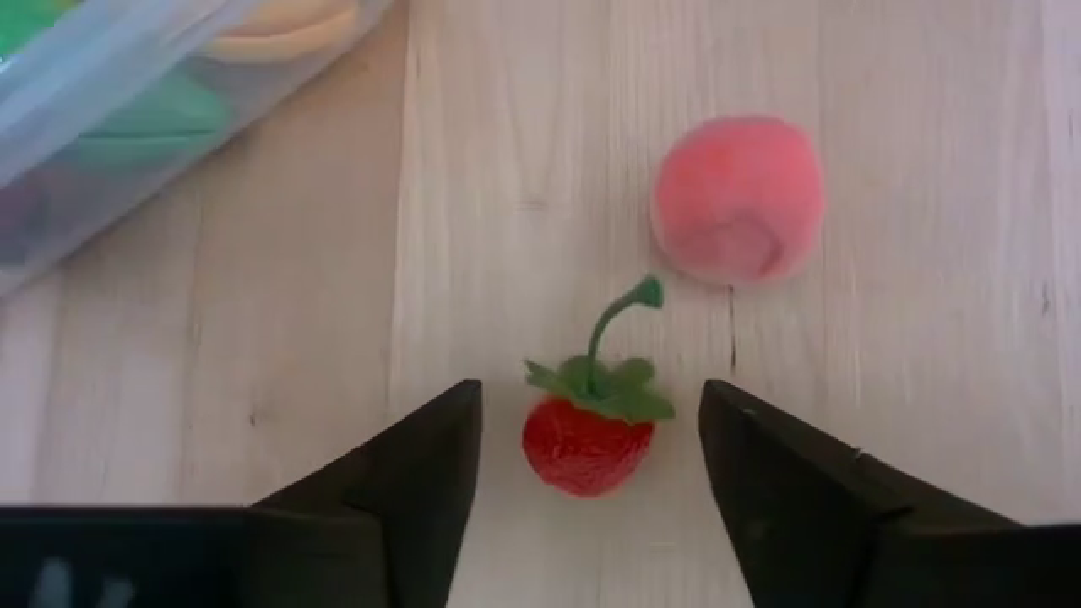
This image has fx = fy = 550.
Prompt: If a banner gradually covered the image from the bottom up, which of the strawberry at x=586, y=433 or the pink fruit at x=737, y=201 would be hidden first?
Response: The strawberry.

Prompt: Were the photo reflected across its horizontal midline, where would the pink fruit at x=737, y=201 end up, right or left?
Response: Right.

Prompt: As a diptych made by cutting this image in two, which panel omits the pink fruit at x=737, y=201, right or left?
Response: Left.

Prompt: Turn the image a quarter turn counterclockwise. Which of the pink fruit at x=737, y=201 or the strawberry at x=586, y=433 would then be further right?
Response: The strawberry.

